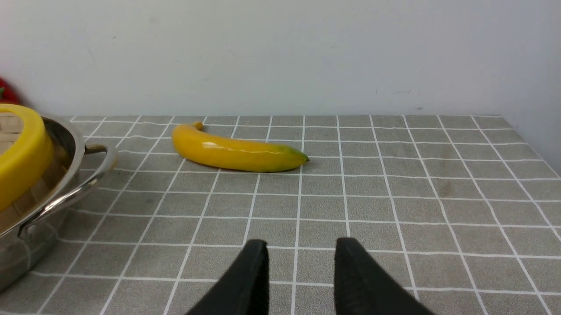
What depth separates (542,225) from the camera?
14.17 inches

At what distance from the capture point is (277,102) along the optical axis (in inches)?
22.25

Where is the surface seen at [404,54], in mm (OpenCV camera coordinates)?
(150, -144, 517)

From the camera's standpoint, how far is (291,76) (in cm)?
54.2

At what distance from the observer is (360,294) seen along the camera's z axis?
0.087 metres

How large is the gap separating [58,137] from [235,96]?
9.22 inches

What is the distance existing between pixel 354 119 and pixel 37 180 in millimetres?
382

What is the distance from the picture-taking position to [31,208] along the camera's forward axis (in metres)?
0.287

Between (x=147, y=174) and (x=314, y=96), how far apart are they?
0.247 meters

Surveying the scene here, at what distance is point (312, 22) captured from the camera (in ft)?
1.640

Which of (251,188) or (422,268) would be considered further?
(251,188)

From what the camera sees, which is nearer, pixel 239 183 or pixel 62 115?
pixel 239 183

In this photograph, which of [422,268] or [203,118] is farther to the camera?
[203,118]

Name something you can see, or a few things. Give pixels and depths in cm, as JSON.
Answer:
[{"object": "lid", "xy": [22, 153], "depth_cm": 29.9}, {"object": "pot", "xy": [70, 144], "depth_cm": 38.3}]

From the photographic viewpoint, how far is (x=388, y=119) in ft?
1.799

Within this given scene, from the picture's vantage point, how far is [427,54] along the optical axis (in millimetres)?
516

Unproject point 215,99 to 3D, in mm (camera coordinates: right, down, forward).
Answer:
(-105, -93, 568)

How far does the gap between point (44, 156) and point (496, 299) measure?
1.218ft
